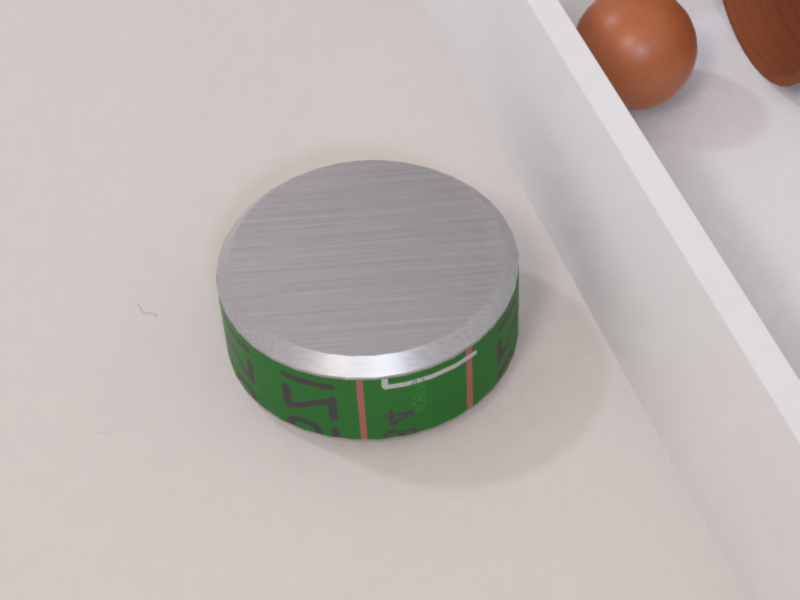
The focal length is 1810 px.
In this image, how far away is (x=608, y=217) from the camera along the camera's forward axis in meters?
0.494

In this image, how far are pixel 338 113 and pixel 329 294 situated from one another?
0.397 ft

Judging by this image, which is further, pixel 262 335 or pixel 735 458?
pixel 262 335

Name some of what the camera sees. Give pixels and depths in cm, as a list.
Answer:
- ball (641, 48): 56.1 cm

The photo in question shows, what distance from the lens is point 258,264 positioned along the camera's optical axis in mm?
504

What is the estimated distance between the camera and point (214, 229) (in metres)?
0.565

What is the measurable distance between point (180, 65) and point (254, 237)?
0.130 m

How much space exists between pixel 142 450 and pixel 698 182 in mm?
193

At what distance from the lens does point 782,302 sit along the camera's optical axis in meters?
0.529

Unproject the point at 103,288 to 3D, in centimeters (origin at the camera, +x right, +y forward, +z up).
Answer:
(-9.0, 54.9, 0.3)

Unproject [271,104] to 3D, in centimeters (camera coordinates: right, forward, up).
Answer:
(-4.3, 60.4, 6.5)

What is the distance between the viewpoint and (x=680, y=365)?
0.468 meters

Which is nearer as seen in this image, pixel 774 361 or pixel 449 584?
pixel 774 361

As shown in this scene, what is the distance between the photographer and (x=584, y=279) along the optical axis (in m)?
0.531

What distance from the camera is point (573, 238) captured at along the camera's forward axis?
532 mm

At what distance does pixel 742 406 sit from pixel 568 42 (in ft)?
0.409

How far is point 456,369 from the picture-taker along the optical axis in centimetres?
48.8

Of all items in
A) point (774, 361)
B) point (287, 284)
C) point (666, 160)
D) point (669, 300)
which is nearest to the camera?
point (774, 361)
